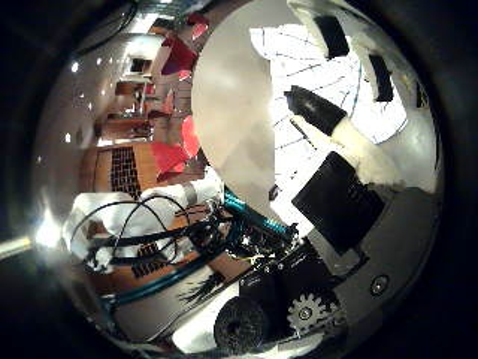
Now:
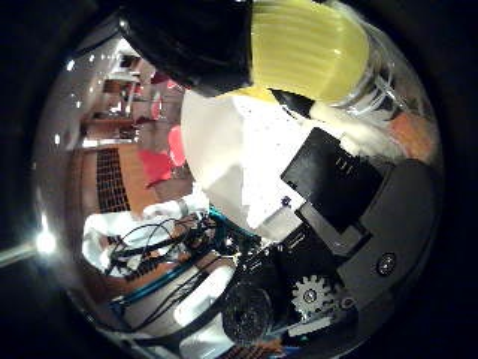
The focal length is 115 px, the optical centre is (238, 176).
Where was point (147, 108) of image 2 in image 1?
[160, 105]
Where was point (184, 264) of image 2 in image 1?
[191, 264]
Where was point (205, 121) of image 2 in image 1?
[219, 84]
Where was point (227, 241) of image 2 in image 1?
[244, 240]
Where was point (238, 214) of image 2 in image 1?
[265, 199]
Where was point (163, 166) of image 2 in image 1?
[175, 158]
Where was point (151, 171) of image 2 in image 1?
[162, 161]
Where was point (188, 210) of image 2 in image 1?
[198, 197]
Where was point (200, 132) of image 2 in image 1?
[214, 97]
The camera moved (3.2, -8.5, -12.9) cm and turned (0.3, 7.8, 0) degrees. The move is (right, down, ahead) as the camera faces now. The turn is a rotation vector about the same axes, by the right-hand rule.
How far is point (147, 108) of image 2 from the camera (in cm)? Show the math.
Match in image 1: (160, 105)
Lens distortion: too large to triangulate
Depth ≈ 226.4 cm
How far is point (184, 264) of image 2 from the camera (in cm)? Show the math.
Match in image 1: (191, 264)
Lens distortion: too large to triangulate
Depth ≈ 56.3 cm
